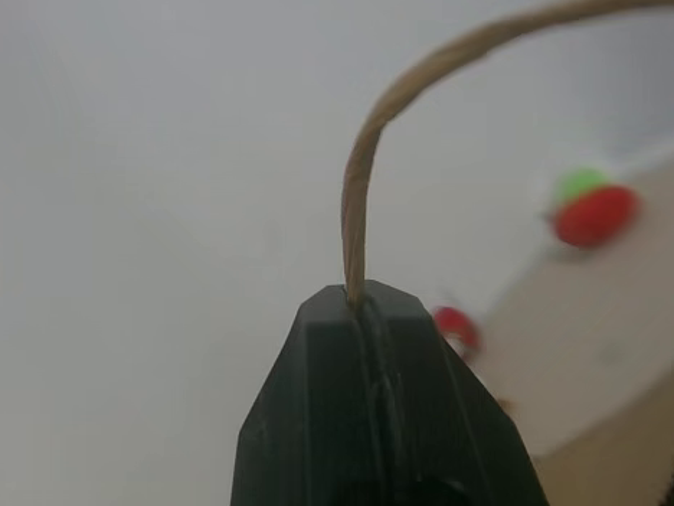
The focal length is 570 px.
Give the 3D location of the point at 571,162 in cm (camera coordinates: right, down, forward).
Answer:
(33.4, -12.9, 84.4)

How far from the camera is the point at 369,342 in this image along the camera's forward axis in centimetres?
7.4

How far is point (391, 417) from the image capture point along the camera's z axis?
2.47 inches

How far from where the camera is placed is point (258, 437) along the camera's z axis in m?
0.065

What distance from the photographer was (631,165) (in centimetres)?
84.3

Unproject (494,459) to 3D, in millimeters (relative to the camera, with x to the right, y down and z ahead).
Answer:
(17, 22, 62)

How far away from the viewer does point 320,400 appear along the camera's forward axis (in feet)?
0.213

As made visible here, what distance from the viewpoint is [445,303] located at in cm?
71.0

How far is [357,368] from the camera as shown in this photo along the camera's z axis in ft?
0.229

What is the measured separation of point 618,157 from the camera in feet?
2.893

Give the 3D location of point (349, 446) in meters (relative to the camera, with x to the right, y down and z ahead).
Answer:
(0.001, 0.021, 0.061)

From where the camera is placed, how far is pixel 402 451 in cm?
5.9
